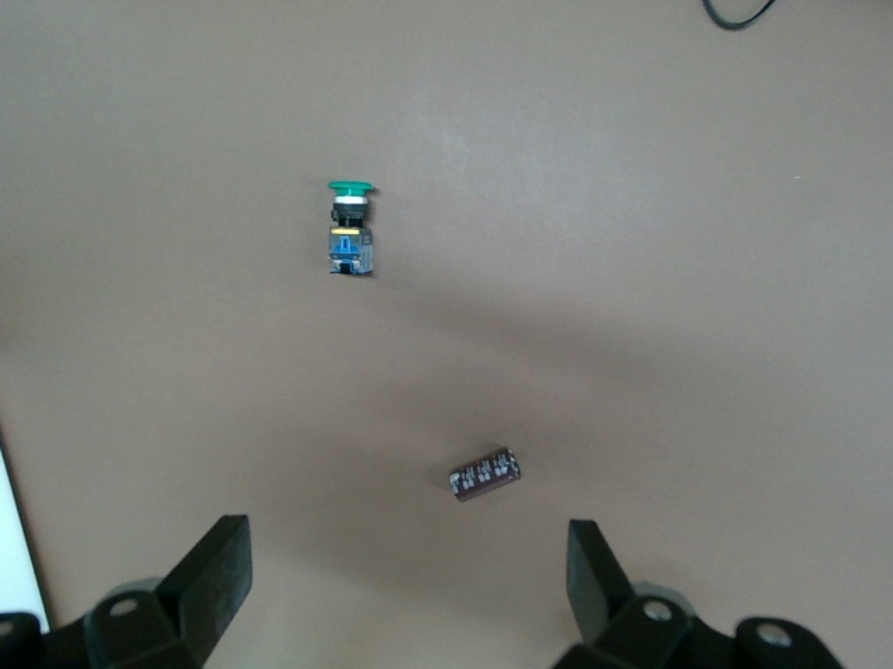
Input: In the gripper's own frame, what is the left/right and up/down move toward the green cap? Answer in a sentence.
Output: It needs 7.6cm to the left and 14.9cm up.
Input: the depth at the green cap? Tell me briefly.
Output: Estimated at 45.2cm.
